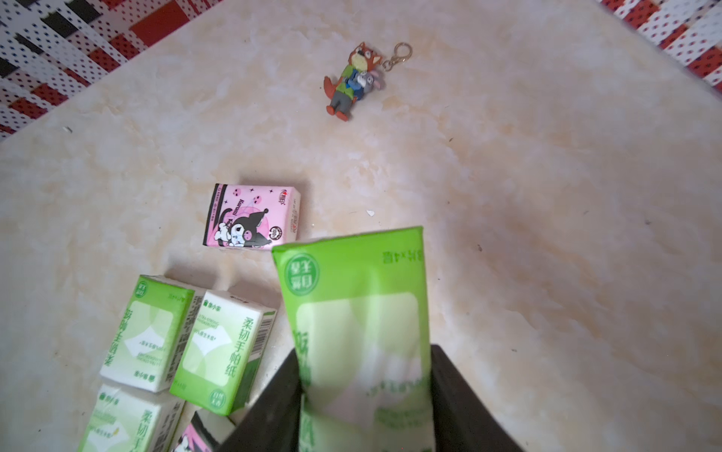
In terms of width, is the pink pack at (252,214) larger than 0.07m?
no

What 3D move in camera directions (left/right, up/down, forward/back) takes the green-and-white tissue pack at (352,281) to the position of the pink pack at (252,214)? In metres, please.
0.092m to the left, 0.025m up, 0.137m forward

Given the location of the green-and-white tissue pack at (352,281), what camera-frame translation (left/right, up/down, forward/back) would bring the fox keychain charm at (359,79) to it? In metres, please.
0.001m to the left, 0.152m down, 0.172m back

